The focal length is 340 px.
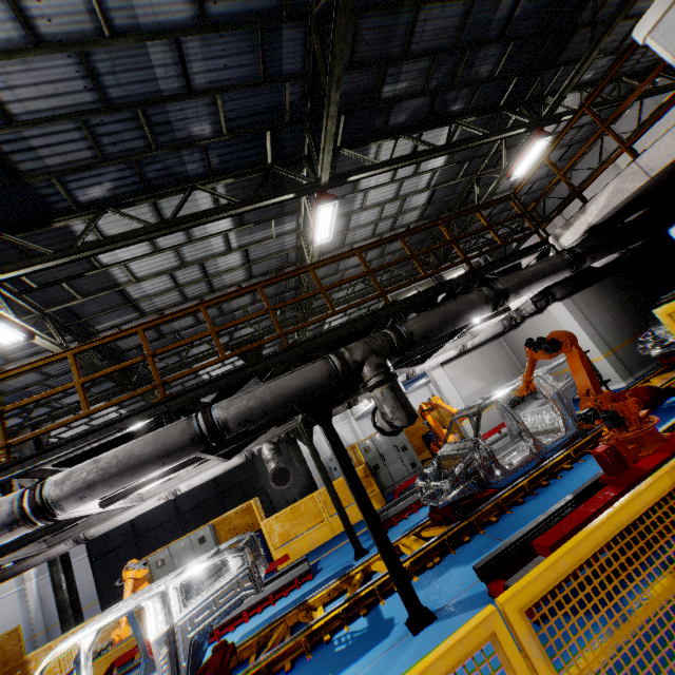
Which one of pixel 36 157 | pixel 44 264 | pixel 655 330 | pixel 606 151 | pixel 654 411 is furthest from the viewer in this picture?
pixel 606 151

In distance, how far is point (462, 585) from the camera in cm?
473

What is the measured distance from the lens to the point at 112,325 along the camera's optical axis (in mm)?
11062

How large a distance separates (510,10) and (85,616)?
1405 inches

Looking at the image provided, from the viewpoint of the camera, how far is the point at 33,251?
749 centimetres

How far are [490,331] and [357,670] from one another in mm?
9381

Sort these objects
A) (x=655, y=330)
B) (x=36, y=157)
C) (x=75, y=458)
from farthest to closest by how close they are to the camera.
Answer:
(x=655, y=330)
(x=36, y=157)
(x=75, y=458)

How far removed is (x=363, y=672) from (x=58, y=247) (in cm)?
973

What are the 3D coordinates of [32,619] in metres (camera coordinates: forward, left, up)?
(21.36, 19.32, -17.86)

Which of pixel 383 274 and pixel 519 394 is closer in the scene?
pixel 519 394

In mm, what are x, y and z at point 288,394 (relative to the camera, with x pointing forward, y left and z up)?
(4707, 684, -802)

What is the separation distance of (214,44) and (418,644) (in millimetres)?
9329

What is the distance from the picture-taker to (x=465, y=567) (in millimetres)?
5133

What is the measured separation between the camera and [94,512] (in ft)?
19.1

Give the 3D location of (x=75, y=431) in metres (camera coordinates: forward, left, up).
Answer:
(17.19, 13.35, -4.81)

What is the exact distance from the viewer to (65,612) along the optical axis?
10297 millimetres

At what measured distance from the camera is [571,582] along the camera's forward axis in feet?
12.2

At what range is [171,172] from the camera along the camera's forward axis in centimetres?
739

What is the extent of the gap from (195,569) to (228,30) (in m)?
8.75

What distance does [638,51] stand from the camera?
37.5 feet

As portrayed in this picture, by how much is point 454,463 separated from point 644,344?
7.14 m

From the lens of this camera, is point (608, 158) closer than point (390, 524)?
No

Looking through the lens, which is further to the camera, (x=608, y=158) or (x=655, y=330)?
(x=608, y=158)
